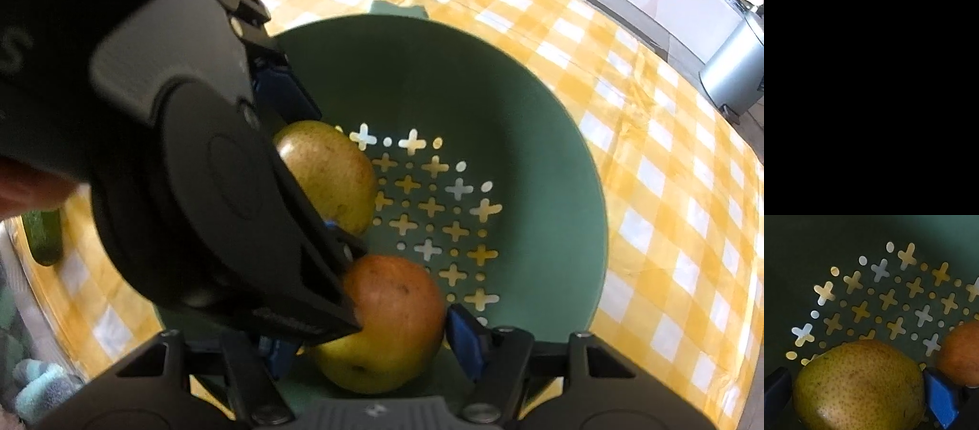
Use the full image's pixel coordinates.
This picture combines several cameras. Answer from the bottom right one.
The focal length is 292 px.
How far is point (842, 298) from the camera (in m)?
0.202
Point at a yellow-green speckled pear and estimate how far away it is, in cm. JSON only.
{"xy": [858, 394], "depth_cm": 12.2}
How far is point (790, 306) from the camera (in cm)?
17.7
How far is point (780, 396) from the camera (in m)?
0.127
